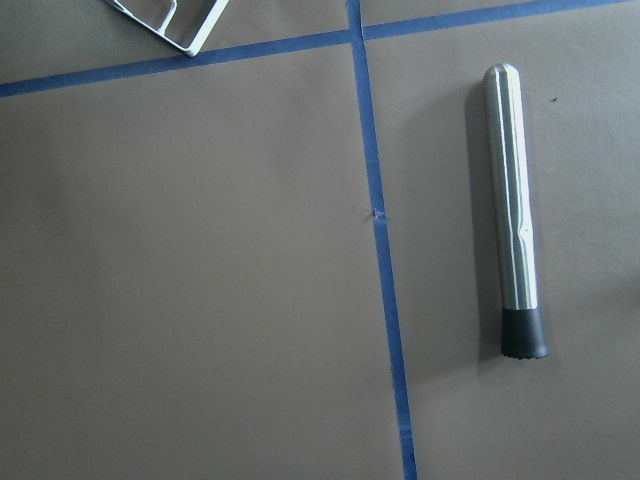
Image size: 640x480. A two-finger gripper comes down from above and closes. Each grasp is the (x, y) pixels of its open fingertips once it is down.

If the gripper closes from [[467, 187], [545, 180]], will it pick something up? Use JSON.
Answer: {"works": true}

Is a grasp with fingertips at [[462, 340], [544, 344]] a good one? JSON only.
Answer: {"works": false, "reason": "off_balance"}

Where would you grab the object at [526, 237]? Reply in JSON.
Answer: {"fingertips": [[477, 214], [539, 209]]}

